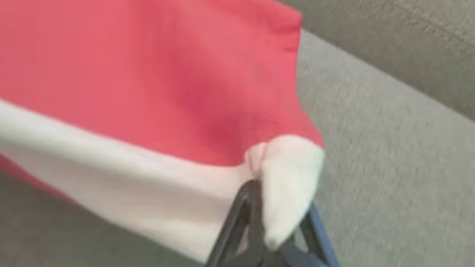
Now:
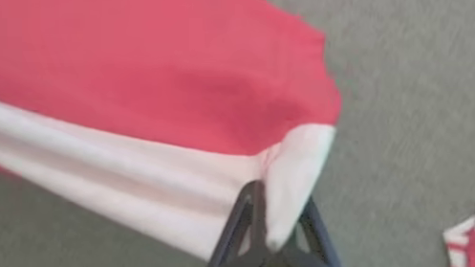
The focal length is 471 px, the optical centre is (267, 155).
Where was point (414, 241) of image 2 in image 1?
out of view
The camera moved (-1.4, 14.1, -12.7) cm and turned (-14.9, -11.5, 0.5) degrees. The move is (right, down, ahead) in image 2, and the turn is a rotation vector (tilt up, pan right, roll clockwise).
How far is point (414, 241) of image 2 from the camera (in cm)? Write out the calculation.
Match in image 1: out of view, so can't triangulate
Estimated depth ~ 21.7 cm
